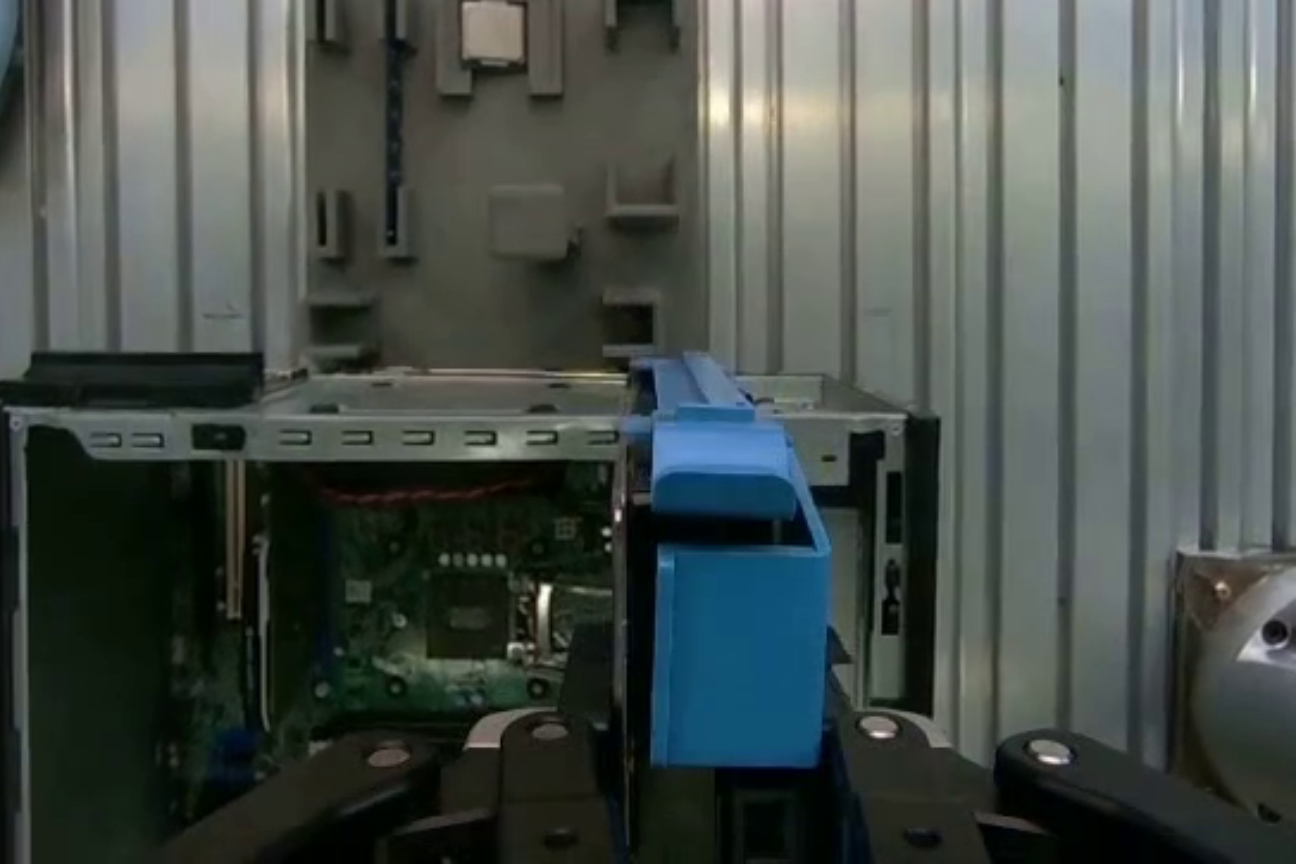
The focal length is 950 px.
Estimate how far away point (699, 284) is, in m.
0.511
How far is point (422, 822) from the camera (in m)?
0.104
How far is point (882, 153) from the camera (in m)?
0.512
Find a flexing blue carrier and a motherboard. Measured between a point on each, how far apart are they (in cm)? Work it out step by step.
Flexing blue carrier: pixel (739, 660), depth ≈ 11.4 cm
Motherboard: pixel (384, 596), depth ≈ 49.5 cm
Difference in the image plane ≈ 18.2 cm
Depth difference = 49.5 − 11.4 = 38.1 cm
Total distance = √(difference in the image plane² + depth difference²) = √(18.2² + 38.1²) = 42.2 cm
